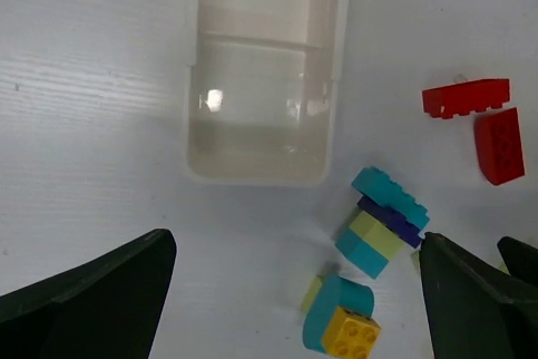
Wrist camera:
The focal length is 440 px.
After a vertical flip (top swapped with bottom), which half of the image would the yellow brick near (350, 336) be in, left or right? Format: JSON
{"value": "right"}
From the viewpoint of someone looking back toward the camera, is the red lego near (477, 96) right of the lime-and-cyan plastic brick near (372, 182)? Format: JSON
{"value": "no"}
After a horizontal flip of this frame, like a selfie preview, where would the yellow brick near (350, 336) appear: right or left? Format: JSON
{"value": "left"}
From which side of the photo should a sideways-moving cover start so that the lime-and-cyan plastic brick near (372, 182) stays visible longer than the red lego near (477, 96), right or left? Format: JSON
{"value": "right"}
